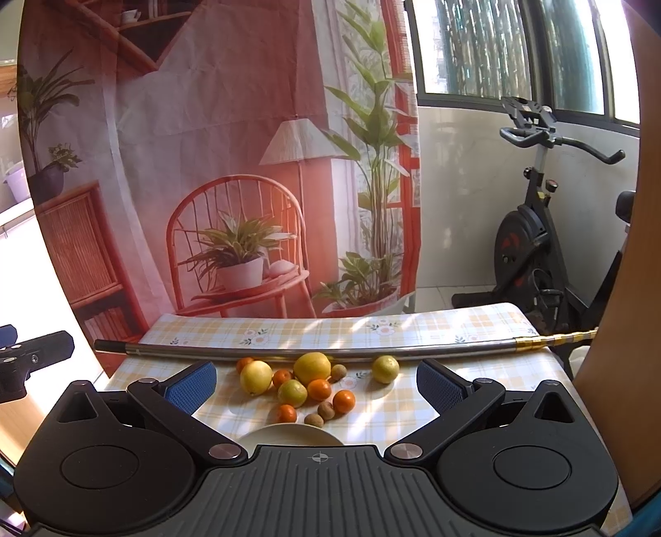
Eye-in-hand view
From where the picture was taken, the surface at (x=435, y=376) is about 4.4 inches away.
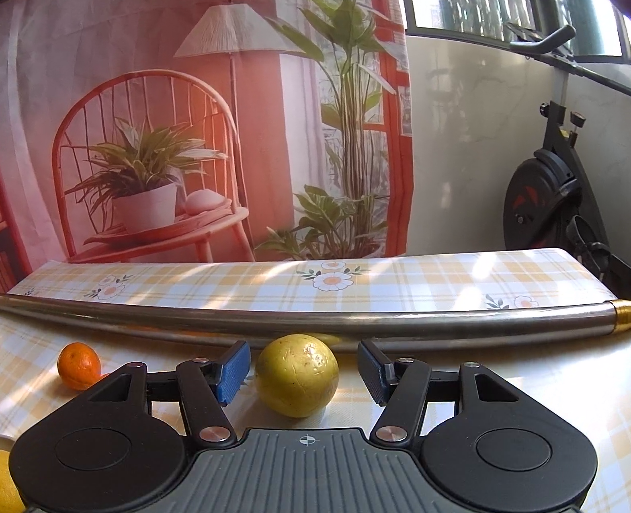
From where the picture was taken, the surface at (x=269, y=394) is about 5.7 inches away.
